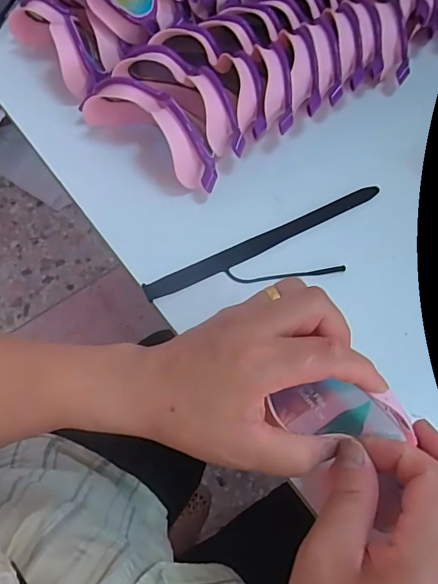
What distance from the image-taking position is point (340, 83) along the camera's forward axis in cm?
40.2

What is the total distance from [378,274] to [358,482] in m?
0.174

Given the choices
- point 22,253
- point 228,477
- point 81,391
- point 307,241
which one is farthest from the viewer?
point 22,253

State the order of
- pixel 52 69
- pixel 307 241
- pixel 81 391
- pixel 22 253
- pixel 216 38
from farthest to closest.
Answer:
pixel 22 253
pixel 52 69
pixel 216 38
pixel 307 241
pixel 81 391

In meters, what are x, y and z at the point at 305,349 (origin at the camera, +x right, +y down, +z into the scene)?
(0.046, 0.031, 0.241)

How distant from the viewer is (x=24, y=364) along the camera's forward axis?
0.284 m

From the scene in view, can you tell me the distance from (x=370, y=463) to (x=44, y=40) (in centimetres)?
49.7

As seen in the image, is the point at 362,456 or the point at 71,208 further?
the point at 71,208

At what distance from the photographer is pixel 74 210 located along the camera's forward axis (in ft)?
4.190

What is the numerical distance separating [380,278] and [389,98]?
201mm

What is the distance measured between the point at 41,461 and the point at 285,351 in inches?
12.25

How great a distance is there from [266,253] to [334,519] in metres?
0.202

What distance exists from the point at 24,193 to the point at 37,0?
95.5cm

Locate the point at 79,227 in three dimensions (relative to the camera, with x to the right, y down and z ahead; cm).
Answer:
(-38.5, -18.0, 126.0)

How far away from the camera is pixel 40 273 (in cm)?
120.6

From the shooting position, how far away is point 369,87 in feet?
1.438

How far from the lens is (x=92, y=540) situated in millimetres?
313

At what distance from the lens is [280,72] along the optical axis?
379 millimetres

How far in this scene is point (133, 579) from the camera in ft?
0.968

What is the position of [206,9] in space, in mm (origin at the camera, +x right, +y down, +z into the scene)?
(-12, -272, 439)

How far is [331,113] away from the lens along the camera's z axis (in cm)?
42.5

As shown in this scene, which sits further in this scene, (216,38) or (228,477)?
(228,477)

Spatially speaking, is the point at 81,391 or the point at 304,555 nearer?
the point at 304,555
